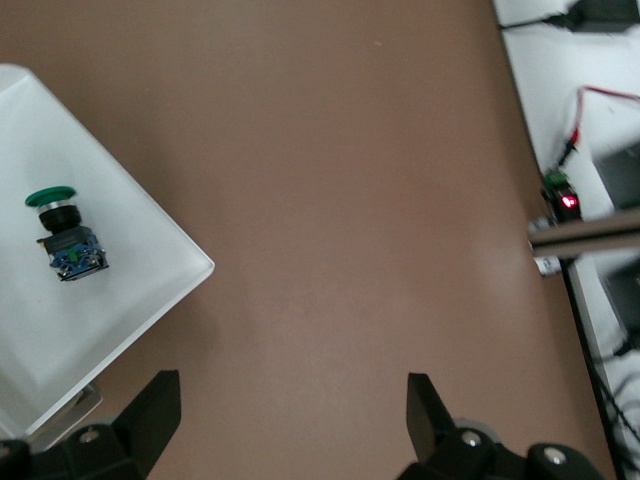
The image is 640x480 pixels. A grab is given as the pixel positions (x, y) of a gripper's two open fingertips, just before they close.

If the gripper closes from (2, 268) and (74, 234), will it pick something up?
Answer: No

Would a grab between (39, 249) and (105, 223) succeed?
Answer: Yes

